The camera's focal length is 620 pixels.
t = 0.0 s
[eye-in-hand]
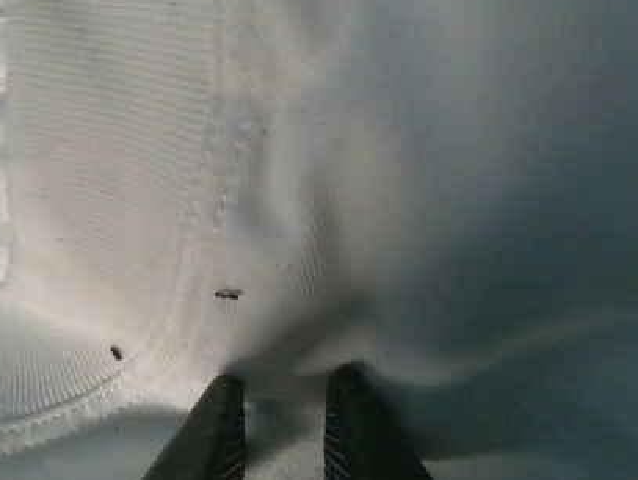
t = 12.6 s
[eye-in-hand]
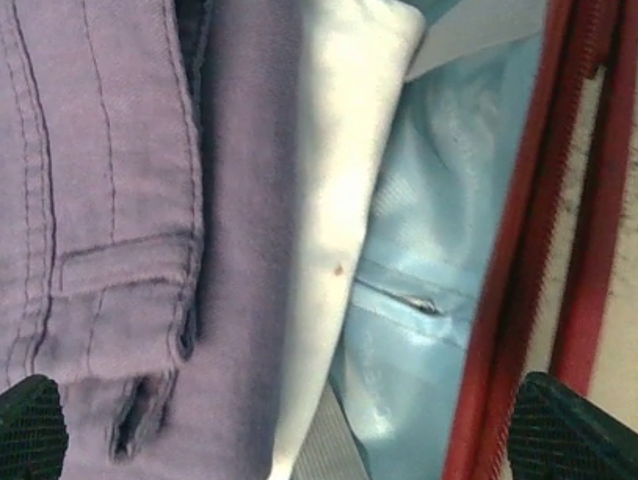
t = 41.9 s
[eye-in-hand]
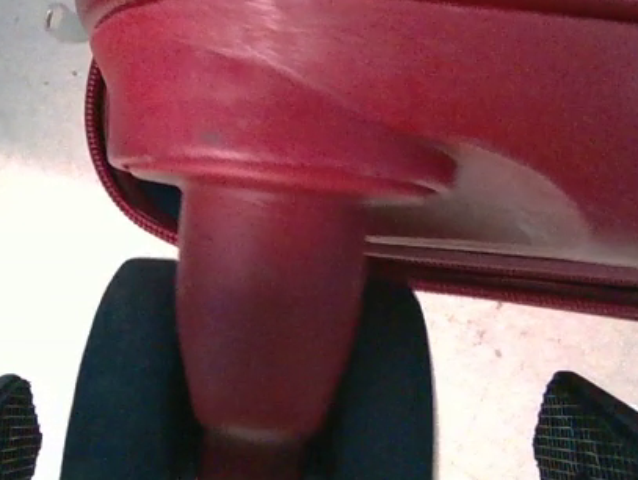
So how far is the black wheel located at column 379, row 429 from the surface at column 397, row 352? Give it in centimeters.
1.0

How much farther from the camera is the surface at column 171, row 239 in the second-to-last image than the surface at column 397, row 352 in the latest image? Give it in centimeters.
9.8

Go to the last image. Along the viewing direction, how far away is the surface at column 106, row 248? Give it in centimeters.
29.2

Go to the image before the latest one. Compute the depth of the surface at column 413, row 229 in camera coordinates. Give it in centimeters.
22.4

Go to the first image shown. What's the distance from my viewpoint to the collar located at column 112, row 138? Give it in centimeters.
7.8

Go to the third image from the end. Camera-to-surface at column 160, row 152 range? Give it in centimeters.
7.6

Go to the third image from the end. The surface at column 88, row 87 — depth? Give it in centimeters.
7.7

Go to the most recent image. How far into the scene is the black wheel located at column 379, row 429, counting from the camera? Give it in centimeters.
7.7

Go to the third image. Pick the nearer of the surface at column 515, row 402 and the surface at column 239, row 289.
surface at column 239, row 289

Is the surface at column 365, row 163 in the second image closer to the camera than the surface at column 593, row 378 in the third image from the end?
no

